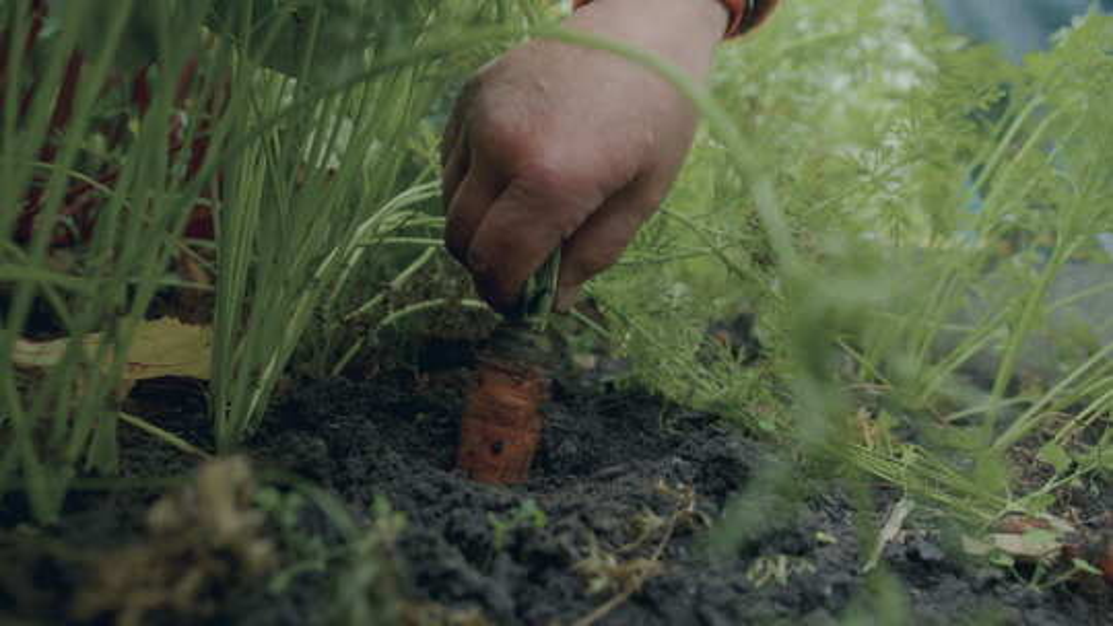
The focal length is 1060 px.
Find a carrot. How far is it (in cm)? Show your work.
Pixel: (506, 408)
Edges: (489, 482), (522, 326)
Span in the image = √((522 - 489)² + (482 - 326)²) = 159 px
Physical span ≈ 6.5 cm
Depth = focal length × physical span / span in the image = 1060 × 6.5 / 159 = 43.3 cm
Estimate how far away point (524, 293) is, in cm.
42.4
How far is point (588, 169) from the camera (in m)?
0.388
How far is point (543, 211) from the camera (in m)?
0.392
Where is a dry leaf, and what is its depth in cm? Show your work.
Pixel: (143, 353)
Edges: (13, 353), (211, 349)
Span in the image = √((211 - 13)² + (353 - 349)²) = 198 px
Physical span ≈ 8.3 cm
Depth = focal length × physical span / span in the image = 1060 × 8.3 / 198 = 44.4 cm
